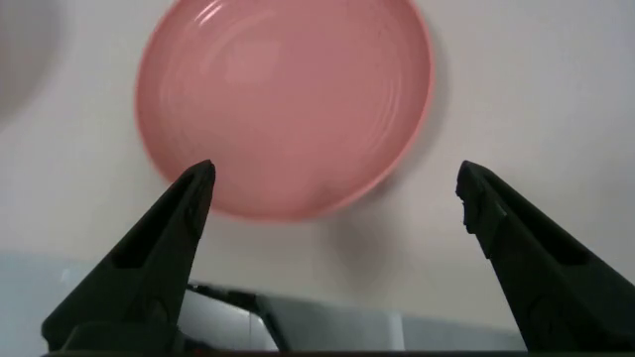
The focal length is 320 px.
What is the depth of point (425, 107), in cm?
15.9
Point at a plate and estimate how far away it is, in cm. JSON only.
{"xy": [285, 104], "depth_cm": 19.7}
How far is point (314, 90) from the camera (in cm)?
19.6
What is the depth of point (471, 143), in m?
0.173
